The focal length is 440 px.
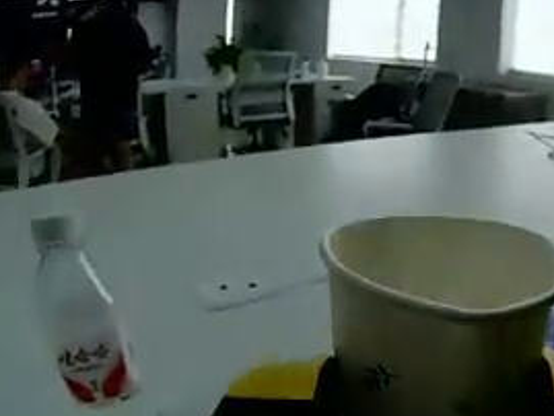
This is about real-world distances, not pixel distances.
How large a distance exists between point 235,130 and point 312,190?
2525mm

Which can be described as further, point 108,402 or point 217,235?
point 217,235

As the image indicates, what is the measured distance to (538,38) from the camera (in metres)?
2.27

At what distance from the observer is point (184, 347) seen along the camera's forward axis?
392mm

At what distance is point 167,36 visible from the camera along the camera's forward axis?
5717 mm

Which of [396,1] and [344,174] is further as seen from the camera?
[396,1]

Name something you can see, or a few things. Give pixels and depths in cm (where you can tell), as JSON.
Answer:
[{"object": "small water bottle", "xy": [83, 330]}, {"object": "white power strip", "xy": [248, 283], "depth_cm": 50.0}, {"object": "cream paper cup", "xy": [441, 359], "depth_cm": 8.0}, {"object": "white table", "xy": [398, 192], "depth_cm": 76.1}]

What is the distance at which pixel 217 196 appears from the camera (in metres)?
0.79

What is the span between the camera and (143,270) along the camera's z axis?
0.54 meters

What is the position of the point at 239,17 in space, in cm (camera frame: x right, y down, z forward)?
(-72.1, -288.1, 635.4)

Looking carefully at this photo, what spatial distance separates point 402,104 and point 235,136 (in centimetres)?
128.9

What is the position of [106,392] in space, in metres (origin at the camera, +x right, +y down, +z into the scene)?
(-0.113, 0.110, 0.239)

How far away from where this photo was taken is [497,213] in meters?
0.64

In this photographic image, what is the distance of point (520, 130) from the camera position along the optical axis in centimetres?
131.5

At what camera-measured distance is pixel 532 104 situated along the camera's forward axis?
2149mm

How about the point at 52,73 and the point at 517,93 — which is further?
the point at 52,73

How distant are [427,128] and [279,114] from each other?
4.933ft

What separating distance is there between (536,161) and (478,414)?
1049 mm
